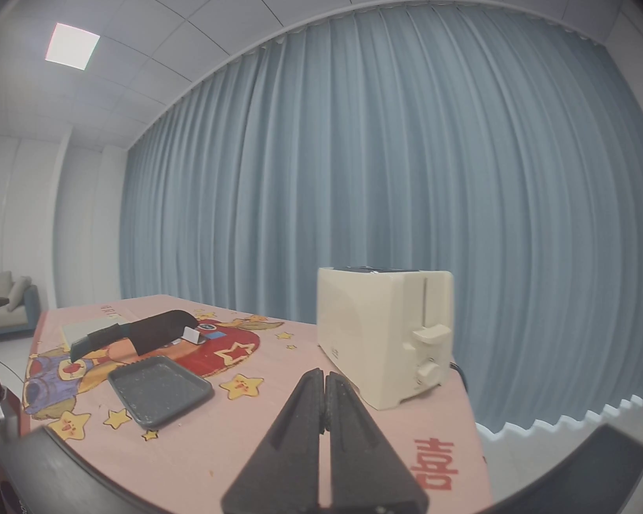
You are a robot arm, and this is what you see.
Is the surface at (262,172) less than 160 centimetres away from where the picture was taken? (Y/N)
Y.
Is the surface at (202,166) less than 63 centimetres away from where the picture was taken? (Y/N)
N.
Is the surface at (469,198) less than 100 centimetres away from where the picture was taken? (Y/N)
Y.
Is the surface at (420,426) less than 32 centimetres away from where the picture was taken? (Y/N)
Y.
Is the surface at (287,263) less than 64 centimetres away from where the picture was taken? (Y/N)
N.
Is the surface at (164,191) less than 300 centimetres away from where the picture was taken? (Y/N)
Y.
